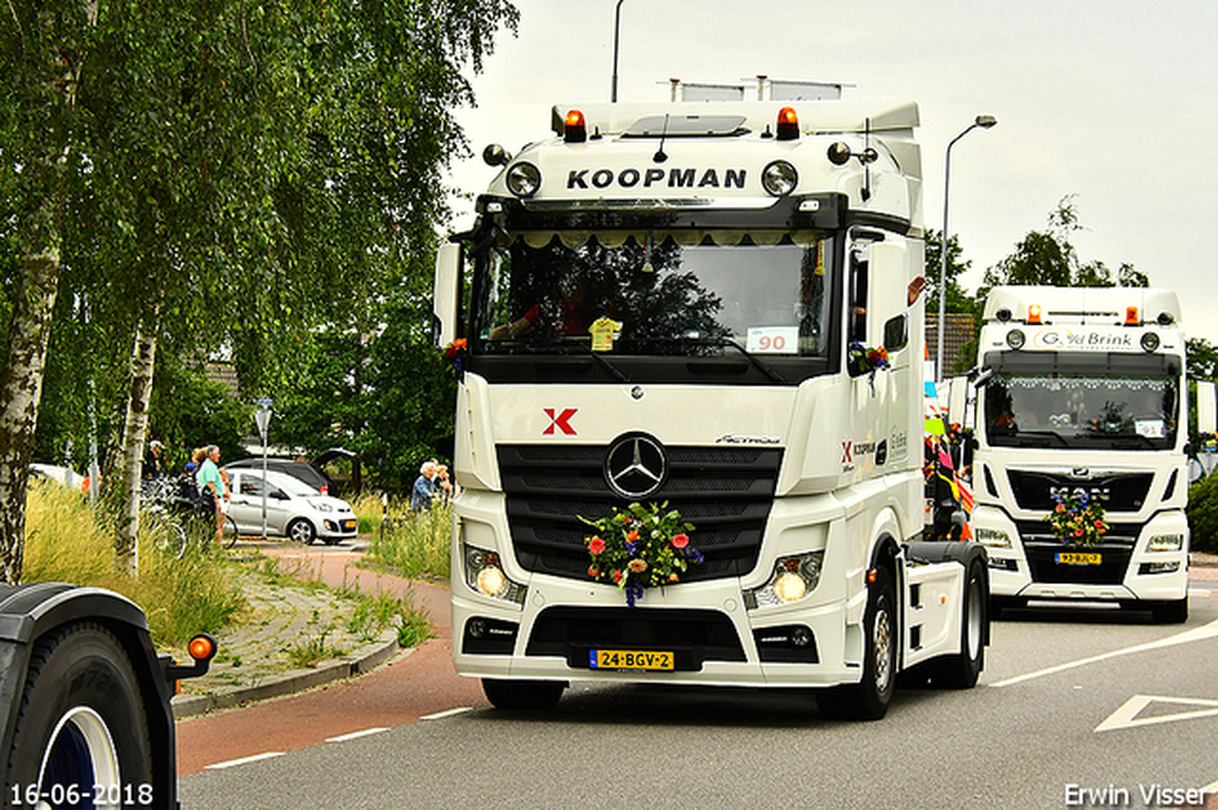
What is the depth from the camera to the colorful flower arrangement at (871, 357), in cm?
1042.2
